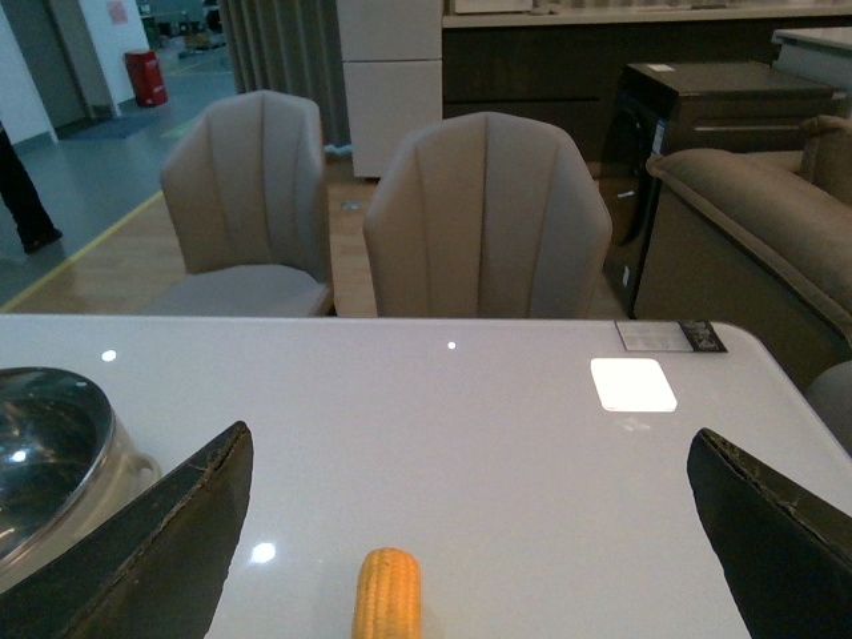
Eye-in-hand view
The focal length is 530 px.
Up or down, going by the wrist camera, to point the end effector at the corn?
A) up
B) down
B
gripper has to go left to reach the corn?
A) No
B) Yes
B
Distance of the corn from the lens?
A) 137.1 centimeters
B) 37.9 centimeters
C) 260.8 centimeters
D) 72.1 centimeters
B
